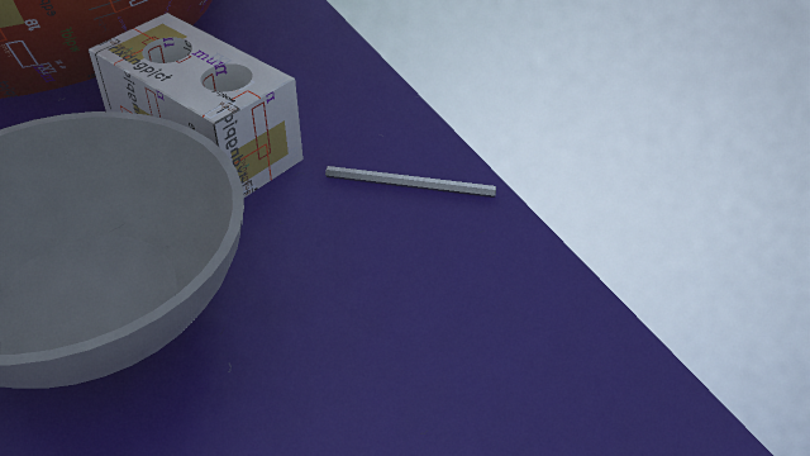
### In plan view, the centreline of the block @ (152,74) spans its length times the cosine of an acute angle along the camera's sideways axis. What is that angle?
41°

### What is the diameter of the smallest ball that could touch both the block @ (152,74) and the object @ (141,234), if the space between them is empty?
7 mm

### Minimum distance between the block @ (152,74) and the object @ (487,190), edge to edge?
12 mm

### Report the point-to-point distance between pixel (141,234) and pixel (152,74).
55 mm

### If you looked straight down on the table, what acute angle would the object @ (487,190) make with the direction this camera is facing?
80°

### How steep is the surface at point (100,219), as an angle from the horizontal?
35°

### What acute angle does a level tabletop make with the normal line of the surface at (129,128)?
12°

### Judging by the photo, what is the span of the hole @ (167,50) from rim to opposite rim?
17 mm

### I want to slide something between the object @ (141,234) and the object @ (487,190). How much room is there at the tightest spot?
47 mm

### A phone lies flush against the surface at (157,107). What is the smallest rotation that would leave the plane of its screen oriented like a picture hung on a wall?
0°

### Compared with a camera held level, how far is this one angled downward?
43°

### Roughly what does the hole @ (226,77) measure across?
17 mm

